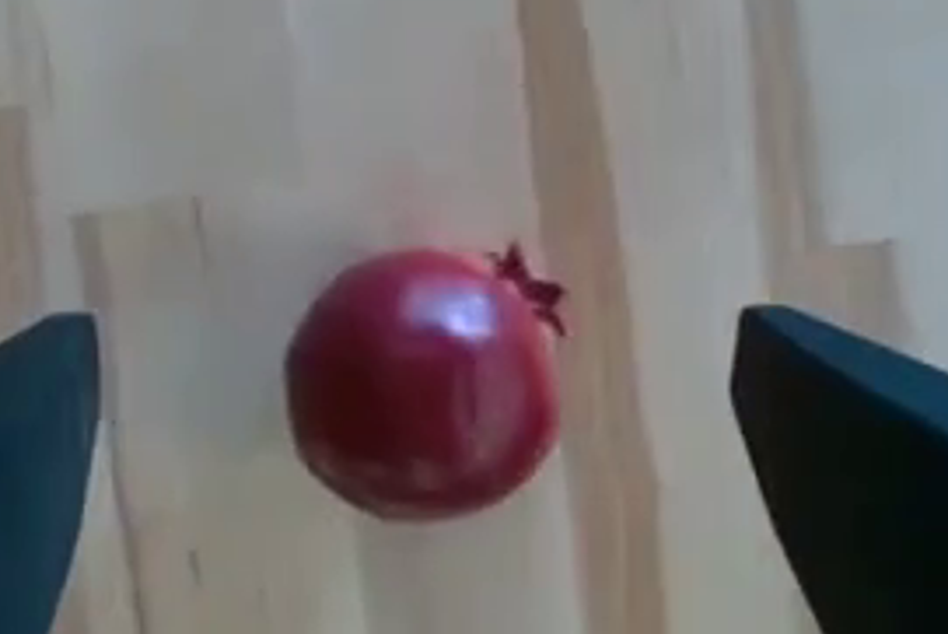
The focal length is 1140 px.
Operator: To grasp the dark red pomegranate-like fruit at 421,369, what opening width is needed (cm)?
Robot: approx. 4.7 cm
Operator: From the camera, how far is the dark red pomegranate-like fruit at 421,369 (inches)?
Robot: approx. 7.6 in
